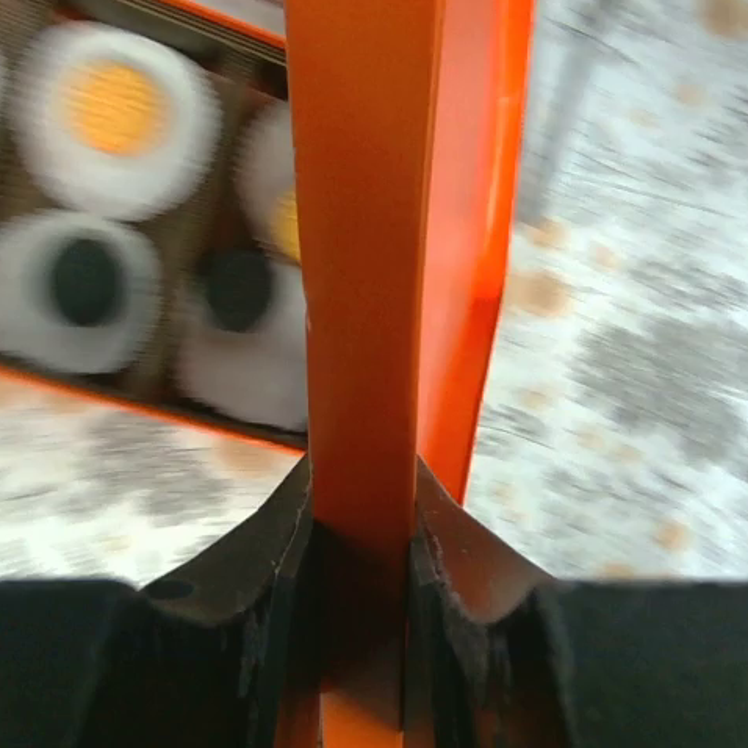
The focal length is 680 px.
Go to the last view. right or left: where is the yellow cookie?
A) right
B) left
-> B
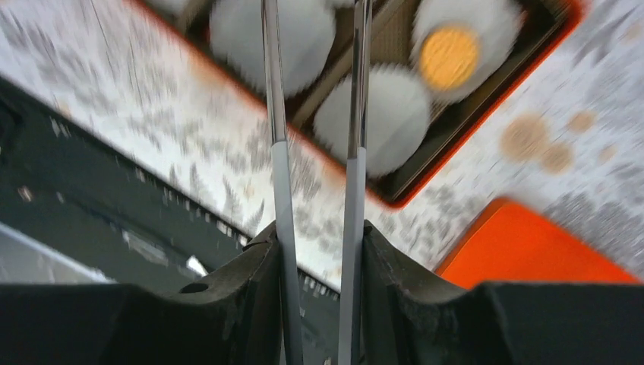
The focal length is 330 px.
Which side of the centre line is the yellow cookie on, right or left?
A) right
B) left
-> A
